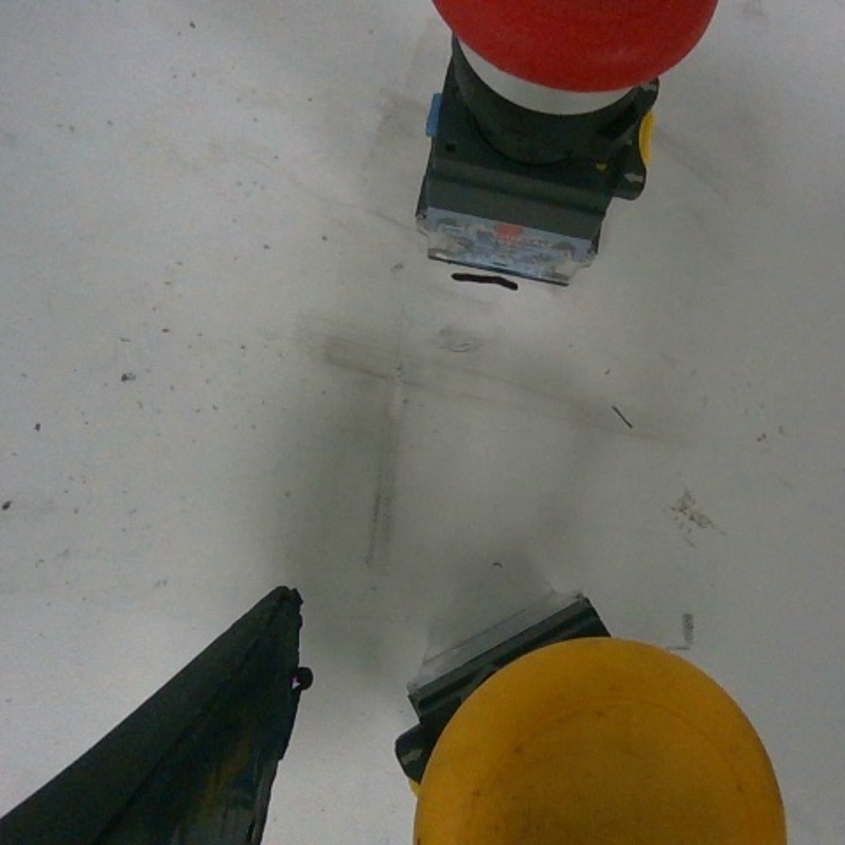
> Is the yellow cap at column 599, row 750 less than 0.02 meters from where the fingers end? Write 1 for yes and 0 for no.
0
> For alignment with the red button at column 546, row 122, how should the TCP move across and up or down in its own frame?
2 millimeters left, then 58 millimeters up
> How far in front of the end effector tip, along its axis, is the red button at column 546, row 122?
34 millimeters
